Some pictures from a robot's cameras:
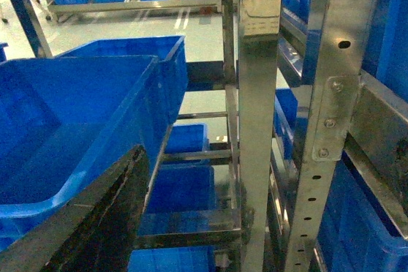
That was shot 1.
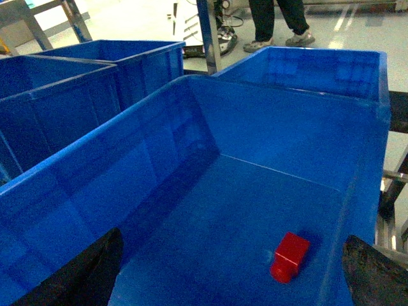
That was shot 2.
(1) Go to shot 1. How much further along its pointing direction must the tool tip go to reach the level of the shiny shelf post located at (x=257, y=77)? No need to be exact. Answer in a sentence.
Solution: For the fingertips to be even with the shiny shelf post located at (x=257, y=77), the arm must advance 18 cm.
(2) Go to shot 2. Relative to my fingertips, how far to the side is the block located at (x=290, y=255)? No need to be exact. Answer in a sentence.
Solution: The left/right gap between the gripper fingers and the block located at (x=290, y=255) measures 9 cm right.
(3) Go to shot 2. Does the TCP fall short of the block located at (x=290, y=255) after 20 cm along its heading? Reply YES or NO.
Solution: NO
